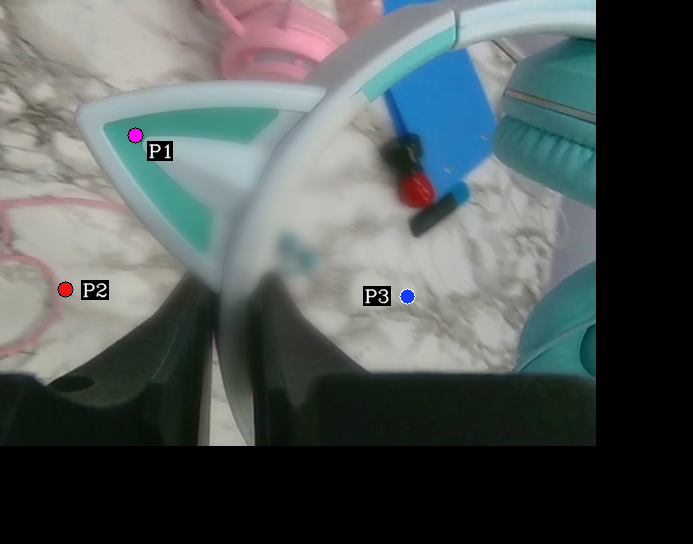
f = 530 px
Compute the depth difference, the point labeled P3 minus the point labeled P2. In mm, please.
245 millimetres
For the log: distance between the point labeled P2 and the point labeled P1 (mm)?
298 millimetres
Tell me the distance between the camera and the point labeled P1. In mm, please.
110 millimetres
